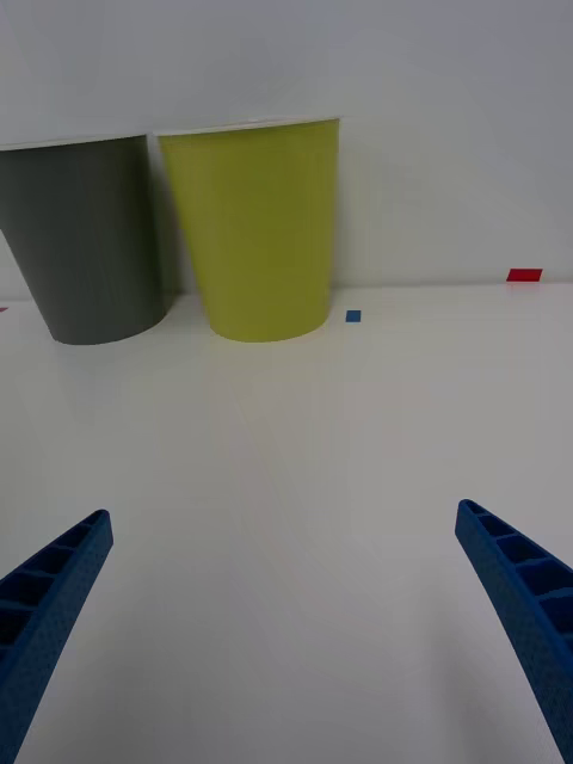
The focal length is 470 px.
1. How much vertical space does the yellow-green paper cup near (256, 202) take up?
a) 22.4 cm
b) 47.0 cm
a
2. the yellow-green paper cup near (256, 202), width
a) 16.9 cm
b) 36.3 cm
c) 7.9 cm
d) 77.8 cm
a
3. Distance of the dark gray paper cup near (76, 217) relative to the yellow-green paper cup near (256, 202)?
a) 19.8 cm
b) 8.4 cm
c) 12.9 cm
a
